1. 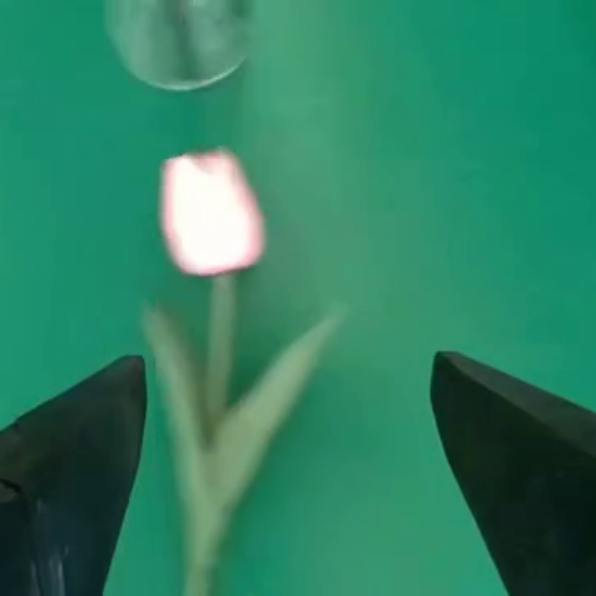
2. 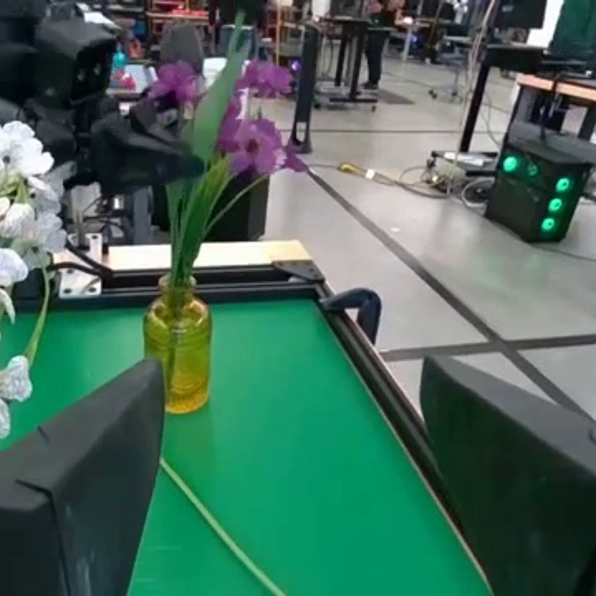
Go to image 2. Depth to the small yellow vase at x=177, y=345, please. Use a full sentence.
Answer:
In camera coordinates, the small yellow vase at x=177, y=345 has a depth of 0.490 m.
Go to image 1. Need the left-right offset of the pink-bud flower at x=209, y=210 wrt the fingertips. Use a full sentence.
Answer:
Seen from the wrist camera, the pink-bud flower at x=209, y=210 is offset from the fingertips by 0.019 m left.
